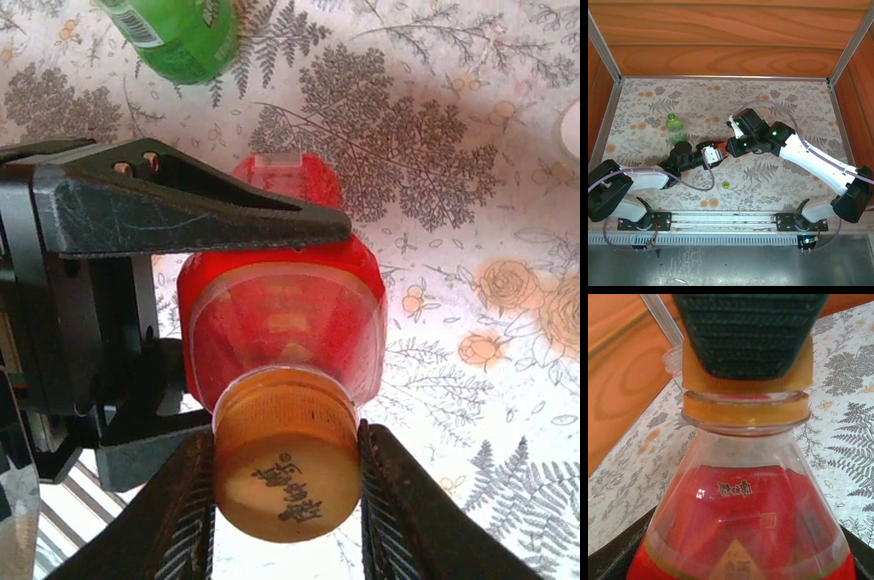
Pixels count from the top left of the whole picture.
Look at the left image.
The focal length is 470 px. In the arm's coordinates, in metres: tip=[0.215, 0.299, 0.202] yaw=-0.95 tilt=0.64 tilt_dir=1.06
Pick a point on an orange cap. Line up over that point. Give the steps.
Orange cap: at (285, 464)
Going straight down, the gripper lands at: (284, 451)
Gap right in the image ≈ 0.003 m
Gap up in the image ≈ -0.001 m
Image right, in the arm's axes = (cos(yaw), sin(yaw)) = (cos(-0.95), sin(-0.95)) = (0.582, -0.813)
Image up, in the arm's axes = (-sin(yaw), cos(yaw)) = (0.813, 0.582)
Move = gap right * image right + gap up * image up = 0.003 * (0.582, -0.813) + (-0.001) * (0.813, 0.582) = (0.001, -0.003) m
Target = tip + move = (0.215, 0.299) + (0.001, -0.003) = (0.216, 0.296) m
Distance to move = sqrt(0.001^2 + (-0.003)^2) = 0.003 m
Lined up to begin with (within 0.02 m)? 0.003 < 0.02, so yes
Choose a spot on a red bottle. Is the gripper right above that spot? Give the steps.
Red bottle: at (285, 303)
Going straight down, the gripper lands at: (284, 451)
Gap right in the image ≈ -0.005 m
Gap up in the image ≈ 0.032 m
Image right, in the arm's axes = (cos(yaw), sin(yaw)) = (cos(-0.95), sin(-0.95)) = (0.582, -0.813)
Image up, in the arm's axes = (-sin(yaw), cos(yaw)) = (0.813, 0.582)
Move = gap right * image right + gap up * image up = -0.005 * (0.582, -0.813) + 0.032 * (0.813, 0.582) = (0.023, 0.023) m
Target = tip + move = (0.215, 0.299) + (0.023, 0.023) = (0.238, 0.322) m
Distance to move = sqrt(0.023^2 + 0.023^2) = 0.033 m
Lined up (within 0.02 m)? 0.033 >= 0.02, so no
